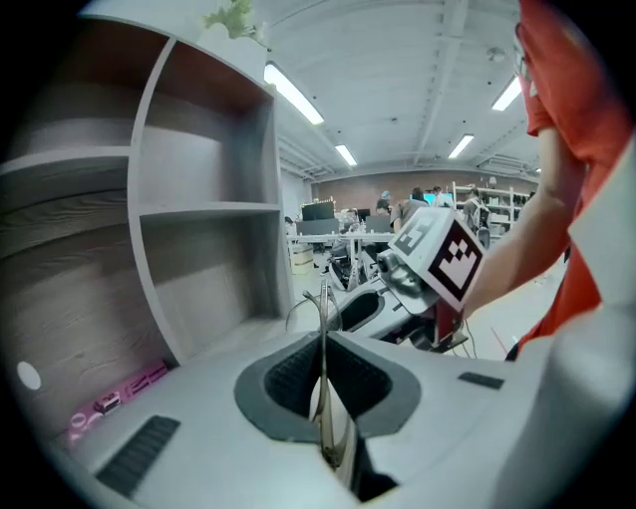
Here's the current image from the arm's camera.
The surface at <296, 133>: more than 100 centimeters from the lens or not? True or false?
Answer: true
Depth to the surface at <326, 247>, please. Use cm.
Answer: 425.5 centimeters
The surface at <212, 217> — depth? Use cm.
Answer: 26.6 centimeters
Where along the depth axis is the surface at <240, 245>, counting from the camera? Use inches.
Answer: 14.3 inches
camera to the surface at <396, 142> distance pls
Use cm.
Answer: 295.9 centimeters
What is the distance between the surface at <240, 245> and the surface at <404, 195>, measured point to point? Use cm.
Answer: 505.9 centimeters
